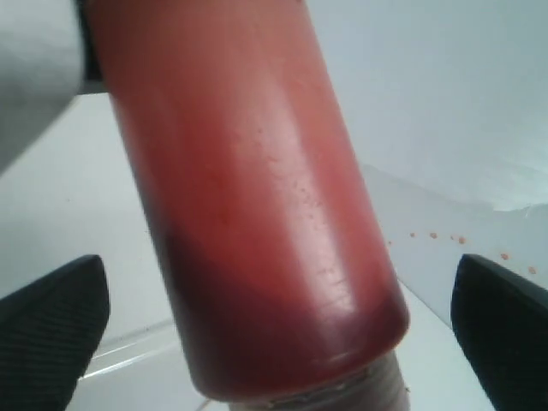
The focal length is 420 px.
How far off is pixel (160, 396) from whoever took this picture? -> approx. 309mm
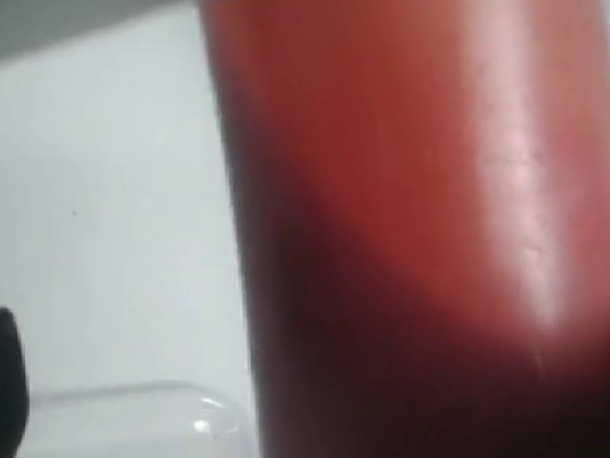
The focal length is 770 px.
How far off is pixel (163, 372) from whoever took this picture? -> approx. 367mm
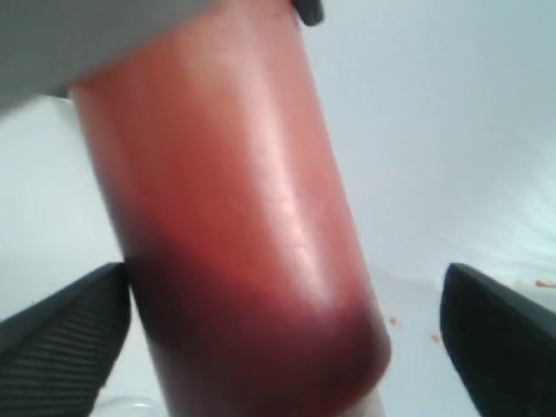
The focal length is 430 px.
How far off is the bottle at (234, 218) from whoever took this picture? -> approx. 82mm
